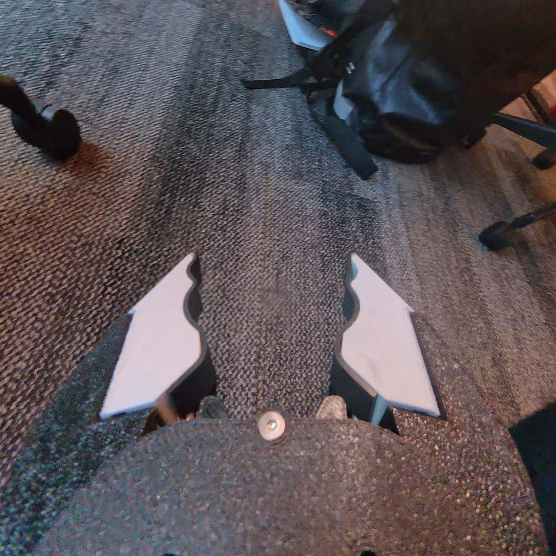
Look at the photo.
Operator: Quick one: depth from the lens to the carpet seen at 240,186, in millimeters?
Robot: 421 millimeters.
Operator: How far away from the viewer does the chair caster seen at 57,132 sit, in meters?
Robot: 0.310 meters.
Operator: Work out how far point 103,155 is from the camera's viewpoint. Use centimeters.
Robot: 36.1 centimeters.
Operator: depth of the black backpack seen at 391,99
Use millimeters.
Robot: 464 millimeters.
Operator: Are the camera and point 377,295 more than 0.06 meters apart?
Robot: Yes.
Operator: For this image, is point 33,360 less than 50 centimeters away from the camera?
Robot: Yes.
